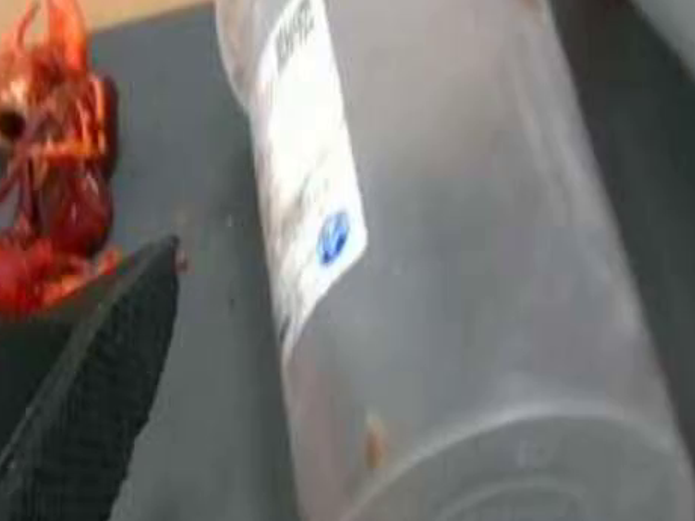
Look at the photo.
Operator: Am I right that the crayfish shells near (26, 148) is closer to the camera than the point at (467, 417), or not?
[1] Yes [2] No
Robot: [2] No
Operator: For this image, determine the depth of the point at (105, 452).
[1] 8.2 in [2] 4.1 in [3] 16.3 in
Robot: [2] 4.1 in
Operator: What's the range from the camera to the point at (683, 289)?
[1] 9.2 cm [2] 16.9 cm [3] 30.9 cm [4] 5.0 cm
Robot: [2] 16.9 cm
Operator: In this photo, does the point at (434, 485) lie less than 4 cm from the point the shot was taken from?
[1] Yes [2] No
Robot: [2] No
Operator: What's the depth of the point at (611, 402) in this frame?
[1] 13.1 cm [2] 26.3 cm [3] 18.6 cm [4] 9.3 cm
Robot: [4] 9.3 cm
